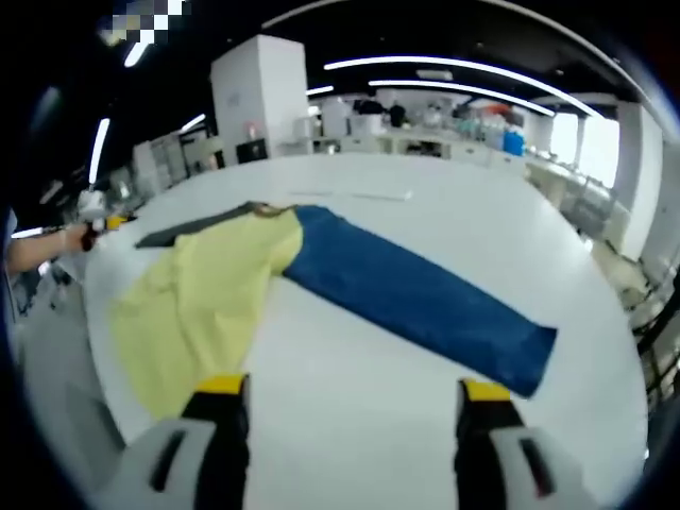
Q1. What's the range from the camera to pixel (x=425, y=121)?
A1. I'd estimate 454.7 cm.

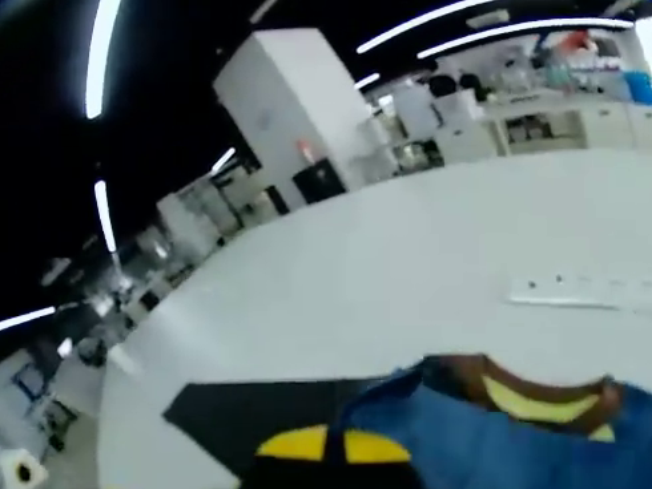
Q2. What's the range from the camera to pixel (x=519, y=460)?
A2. I'd estimate 9.8 cm.

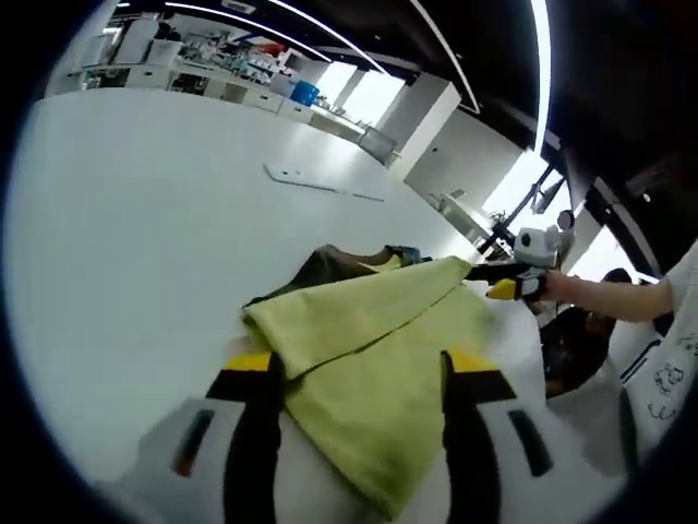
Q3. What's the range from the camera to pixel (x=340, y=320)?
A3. I'd estimate 16.3 cm.

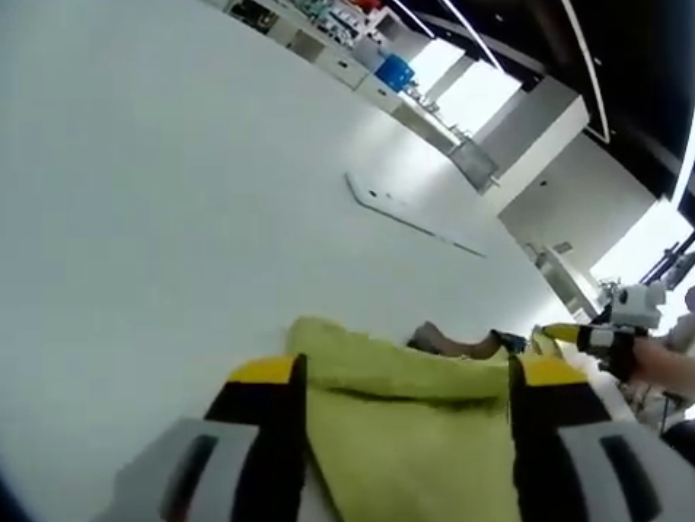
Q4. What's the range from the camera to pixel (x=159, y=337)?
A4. I'd estimate 10.4 cm.

